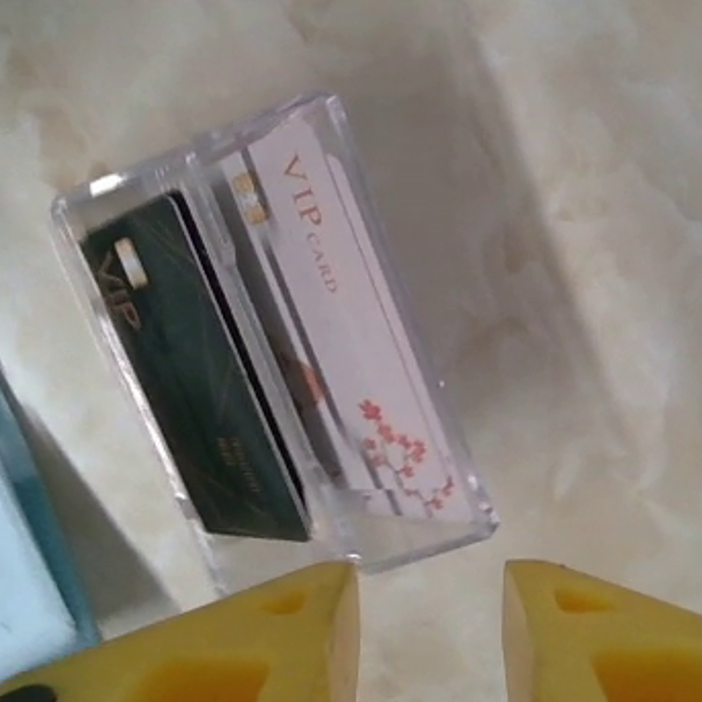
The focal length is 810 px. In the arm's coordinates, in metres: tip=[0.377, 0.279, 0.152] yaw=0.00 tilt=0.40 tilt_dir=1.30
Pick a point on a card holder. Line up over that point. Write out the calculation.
Card holder: pixel (260, 338)
Where the gripper would land: (386, 428)
Error right in the image ~ -0.027 m
Error up in the image ~ 0.020 m
Image right, in the arm's axes = (cos(yaw), sin(yaw)) = (cos(0.00), sin(0.00)) = (1.000, 0.000)
Image up, in the arm's axes = (-sin(yaw), cos(yaw)) = (0.000, 1.000)
Move = error right * image right + error up * image up = -0.027 * (1.000, 0.000) + 0.020 * (0.000, 1.000) = (-0.027, 0.020) m
New position = tip + move = (0.377, 0.279) + (-0.027, 0.020) = (0.350, 0.299) m
Distance to move = sqrt((-0.027)**2 + 0.020**2) = 0.034 m
Lined up before the move (within 0.02 m)? 0.034 >= 0.02, so no
